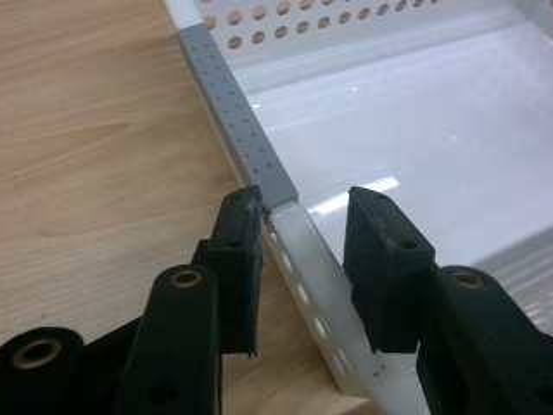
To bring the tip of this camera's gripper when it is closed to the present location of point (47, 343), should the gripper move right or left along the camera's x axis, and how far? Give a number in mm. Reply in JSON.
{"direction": "left", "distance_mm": 44}

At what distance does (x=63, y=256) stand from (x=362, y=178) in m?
0.16

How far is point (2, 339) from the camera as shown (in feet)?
0.50

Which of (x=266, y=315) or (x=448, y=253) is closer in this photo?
(x=266, y=315)

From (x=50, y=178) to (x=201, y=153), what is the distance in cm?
7.8

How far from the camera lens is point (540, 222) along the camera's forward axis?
20.8 centimetres

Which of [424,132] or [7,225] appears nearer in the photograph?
[7,225]

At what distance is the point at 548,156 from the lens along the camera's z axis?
230 mm

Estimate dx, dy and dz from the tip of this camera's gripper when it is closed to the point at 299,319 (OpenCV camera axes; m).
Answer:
(0.003, 0.043, 0.056)

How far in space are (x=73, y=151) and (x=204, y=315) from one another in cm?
17.4

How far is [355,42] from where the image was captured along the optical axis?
252 millimetres

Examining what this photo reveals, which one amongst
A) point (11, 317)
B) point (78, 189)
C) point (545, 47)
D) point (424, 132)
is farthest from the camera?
point (545, 47)

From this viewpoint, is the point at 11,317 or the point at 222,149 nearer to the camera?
the point at 11,317

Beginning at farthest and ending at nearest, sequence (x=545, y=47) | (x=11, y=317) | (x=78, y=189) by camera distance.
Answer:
(x=545, y=47), (x=78, y=189), (x=11, y=317)

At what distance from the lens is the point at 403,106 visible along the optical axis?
0.774 feet

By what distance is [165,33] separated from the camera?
25.0cm

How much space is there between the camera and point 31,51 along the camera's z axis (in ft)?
0.76

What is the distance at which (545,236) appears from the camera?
0.20 metres

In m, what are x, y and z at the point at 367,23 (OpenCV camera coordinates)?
(0.060, -0.121, 0.246)

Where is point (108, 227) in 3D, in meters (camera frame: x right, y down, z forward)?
(-0.082, 0.010, 0.181)

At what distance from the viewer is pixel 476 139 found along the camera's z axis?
0.756ft

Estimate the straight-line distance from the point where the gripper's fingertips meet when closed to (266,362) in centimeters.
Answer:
7.6

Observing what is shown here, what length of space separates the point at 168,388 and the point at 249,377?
0.12 metres

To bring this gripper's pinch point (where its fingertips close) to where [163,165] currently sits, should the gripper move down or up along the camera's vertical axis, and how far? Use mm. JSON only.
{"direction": "up", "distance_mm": 30}

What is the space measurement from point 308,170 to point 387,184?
45 millimetres

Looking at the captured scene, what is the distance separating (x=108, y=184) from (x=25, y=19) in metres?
0.15

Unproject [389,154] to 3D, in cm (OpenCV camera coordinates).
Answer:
(6.5, -3.0, 21.8)
